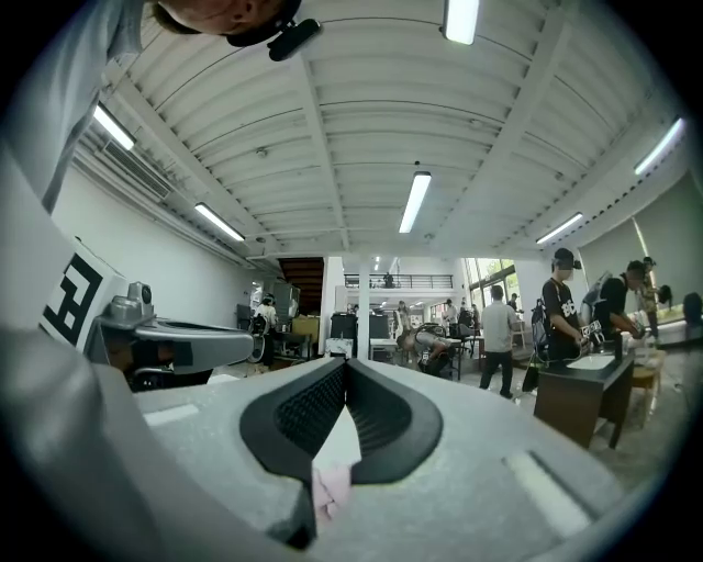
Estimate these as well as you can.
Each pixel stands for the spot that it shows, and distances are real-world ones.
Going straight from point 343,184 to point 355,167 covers 0.34 m.
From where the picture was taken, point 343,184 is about 2.07 m away.
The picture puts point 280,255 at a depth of 3.86 m.
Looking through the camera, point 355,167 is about 1.78 m away.
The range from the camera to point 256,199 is 2.29 m.
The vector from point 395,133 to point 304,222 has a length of 2.12 m.
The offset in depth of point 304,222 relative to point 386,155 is 1.37 m.
